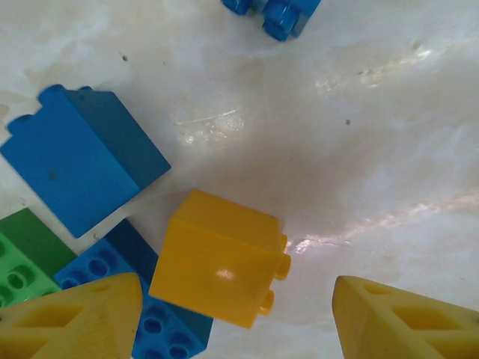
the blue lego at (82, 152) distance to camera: 9.1 cm.
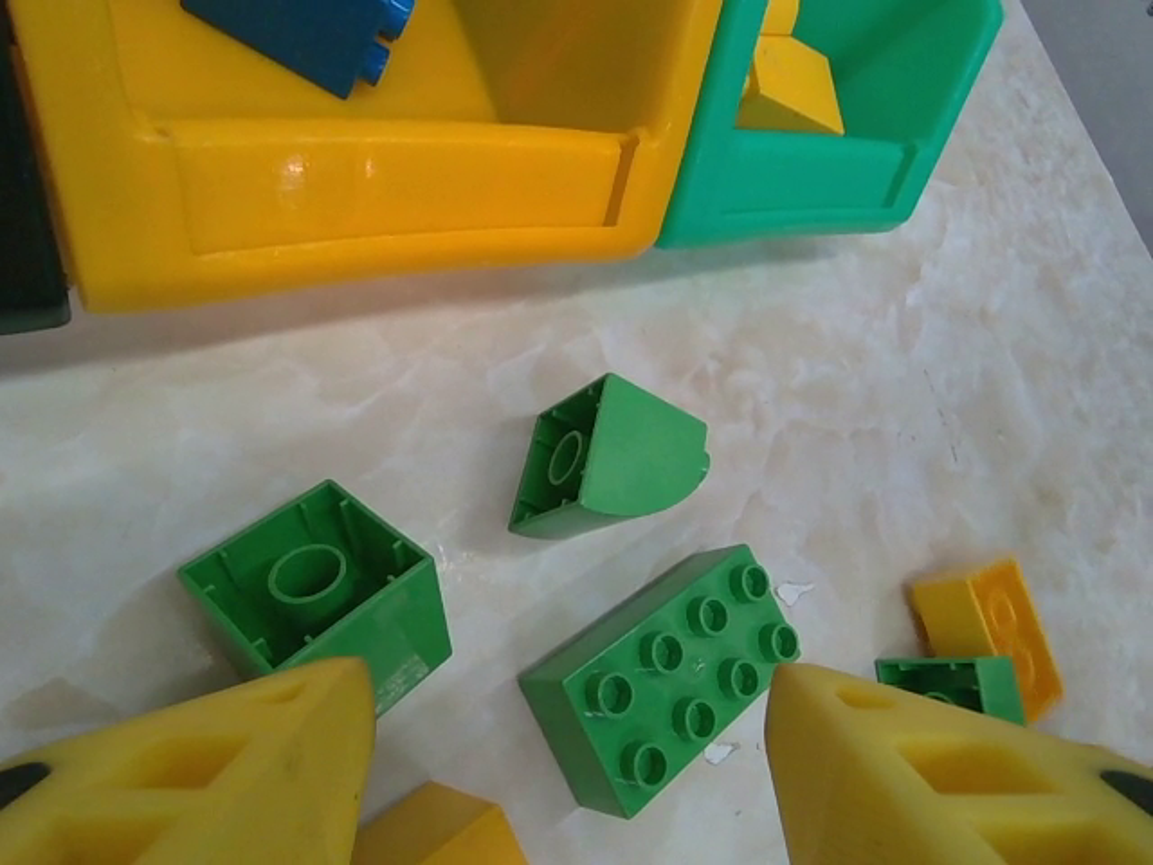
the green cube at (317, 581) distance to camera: 12.8 cm.
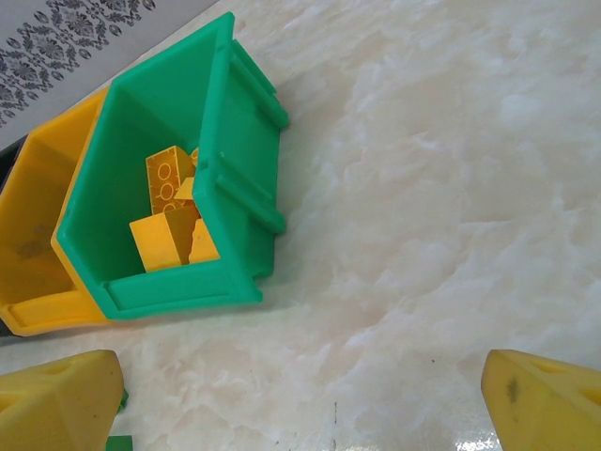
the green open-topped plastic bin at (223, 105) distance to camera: 20.7 cm.
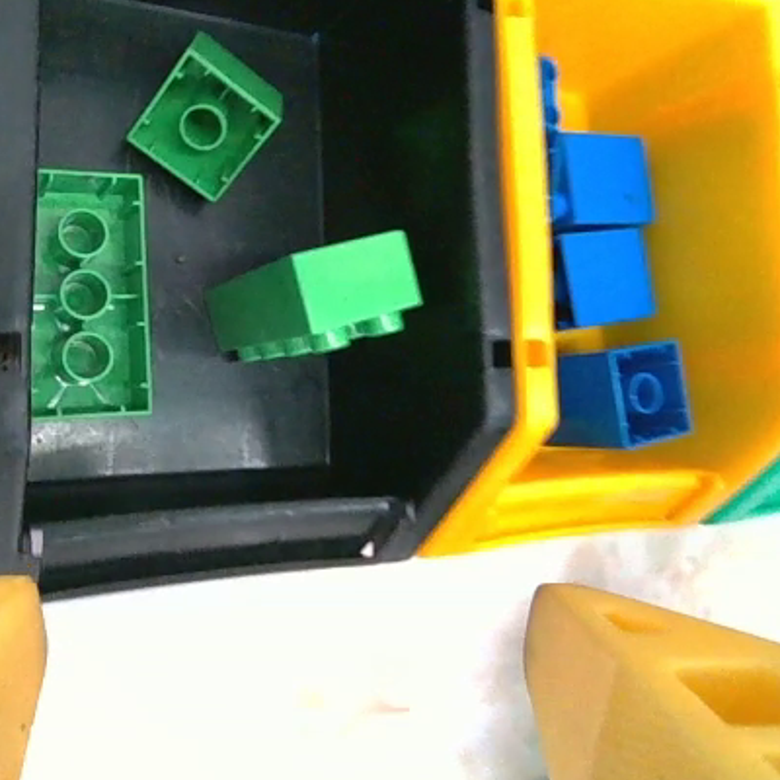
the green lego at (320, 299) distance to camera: 17.7 cm.
